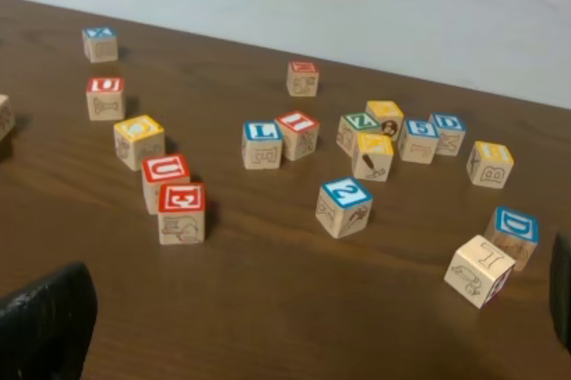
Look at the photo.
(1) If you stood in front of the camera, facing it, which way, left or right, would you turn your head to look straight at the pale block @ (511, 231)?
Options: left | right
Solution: left
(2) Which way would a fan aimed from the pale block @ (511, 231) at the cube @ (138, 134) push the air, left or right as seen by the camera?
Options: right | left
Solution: left
